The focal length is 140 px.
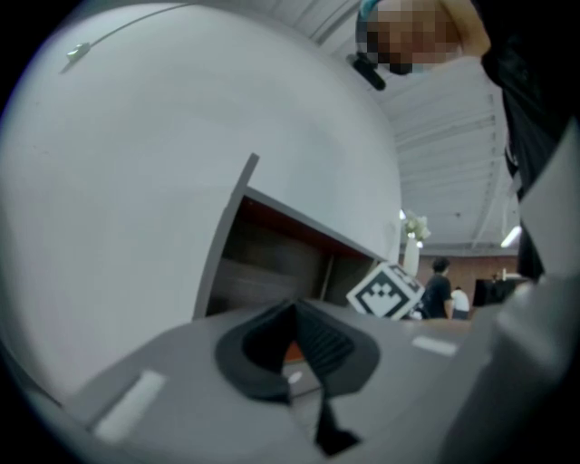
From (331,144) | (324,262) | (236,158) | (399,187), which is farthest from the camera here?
(399,187)

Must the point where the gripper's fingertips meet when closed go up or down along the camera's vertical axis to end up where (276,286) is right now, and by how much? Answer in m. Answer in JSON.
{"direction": "down", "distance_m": 0.074}

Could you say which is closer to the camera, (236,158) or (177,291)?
(177,291)

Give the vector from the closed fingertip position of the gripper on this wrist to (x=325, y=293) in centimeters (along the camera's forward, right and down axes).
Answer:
(25.3, 9.1, 12.2)

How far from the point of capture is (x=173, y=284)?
0.199 metres

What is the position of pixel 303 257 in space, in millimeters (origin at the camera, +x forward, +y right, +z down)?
(344, 31, 67)

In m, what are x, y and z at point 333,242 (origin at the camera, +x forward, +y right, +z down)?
(0.242, 0.078, 0.019)

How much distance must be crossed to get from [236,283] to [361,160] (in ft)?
2.226

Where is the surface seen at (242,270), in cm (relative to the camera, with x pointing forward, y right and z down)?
(26.6, -10.0, 8.0)

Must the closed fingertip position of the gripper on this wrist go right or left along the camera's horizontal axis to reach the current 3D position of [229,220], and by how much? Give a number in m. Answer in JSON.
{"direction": "left", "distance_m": 0.071}

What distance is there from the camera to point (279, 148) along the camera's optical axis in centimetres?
33.0

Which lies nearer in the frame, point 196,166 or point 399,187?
point 196,166

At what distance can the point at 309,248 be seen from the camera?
355 mm

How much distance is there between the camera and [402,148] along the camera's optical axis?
1329mm

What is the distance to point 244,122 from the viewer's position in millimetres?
280

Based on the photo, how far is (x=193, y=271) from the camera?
220mm

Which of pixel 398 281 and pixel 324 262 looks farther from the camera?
pixel 324 262

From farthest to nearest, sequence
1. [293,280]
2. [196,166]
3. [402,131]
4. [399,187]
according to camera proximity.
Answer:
[402,131], [399,187], [293,280], [196,166]

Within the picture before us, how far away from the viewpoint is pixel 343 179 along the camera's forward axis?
1.515 feet

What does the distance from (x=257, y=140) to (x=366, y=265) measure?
0.402 meters

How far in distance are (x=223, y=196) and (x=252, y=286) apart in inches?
7.83

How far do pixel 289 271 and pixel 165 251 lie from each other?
0.265m

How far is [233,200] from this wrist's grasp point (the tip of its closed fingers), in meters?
0.114

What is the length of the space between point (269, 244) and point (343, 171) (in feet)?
1.259

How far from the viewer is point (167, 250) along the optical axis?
198 millimetres

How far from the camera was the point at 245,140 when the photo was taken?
0.281m

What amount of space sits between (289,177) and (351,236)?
0.294 meters
